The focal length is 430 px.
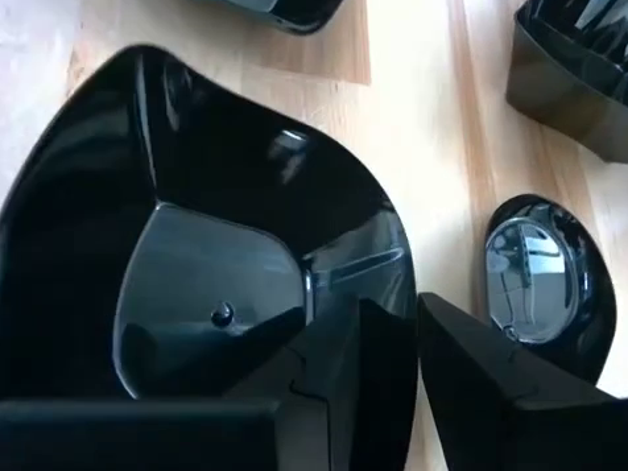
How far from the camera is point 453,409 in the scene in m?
0.08

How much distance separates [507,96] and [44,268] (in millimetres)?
159

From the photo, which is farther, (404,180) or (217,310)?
(404,180)

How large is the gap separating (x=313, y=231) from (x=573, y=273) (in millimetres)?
84

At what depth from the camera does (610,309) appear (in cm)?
12.4

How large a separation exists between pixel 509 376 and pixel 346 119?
100 millimetres

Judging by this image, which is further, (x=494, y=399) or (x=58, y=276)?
(x=58, y=276)

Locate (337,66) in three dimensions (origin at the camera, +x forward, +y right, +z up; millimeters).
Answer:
(146, 8, 57)

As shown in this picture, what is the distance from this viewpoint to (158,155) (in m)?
0.12

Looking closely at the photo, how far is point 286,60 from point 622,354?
151 millimetres

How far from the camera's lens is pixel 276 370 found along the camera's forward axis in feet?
0.22

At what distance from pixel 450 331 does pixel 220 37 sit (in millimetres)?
114

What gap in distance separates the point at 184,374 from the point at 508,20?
18.4 cm

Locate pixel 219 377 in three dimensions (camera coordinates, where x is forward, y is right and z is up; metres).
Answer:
(0.106, -0.023, -0.035)

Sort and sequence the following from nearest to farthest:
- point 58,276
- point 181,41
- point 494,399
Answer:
point 494,399, point 58,276, point 181,41

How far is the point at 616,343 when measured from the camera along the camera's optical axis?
137 mm

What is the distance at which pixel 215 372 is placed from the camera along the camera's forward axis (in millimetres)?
106

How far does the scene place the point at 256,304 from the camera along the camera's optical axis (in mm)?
113

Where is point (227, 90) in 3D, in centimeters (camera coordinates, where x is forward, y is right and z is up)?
(13.1, -2.5, 4.3)

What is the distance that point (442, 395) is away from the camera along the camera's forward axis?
3.28 inches

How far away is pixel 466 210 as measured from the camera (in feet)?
0.46

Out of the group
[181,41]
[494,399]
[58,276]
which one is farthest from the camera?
[181,41]

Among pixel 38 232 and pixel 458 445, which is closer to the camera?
pixel 458 445
